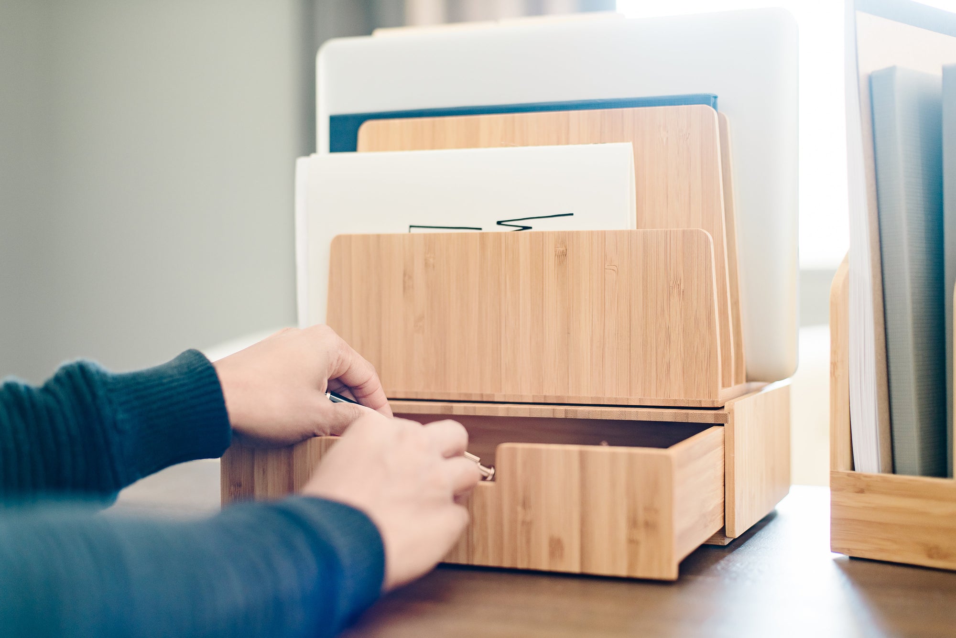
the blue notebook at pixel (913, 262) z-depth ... 63.4 centimeters
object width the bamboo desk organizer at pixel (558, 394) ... 29.4 centimeters
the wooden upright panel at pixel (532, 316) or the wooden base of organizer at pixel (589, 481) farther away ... the wooden upright panel
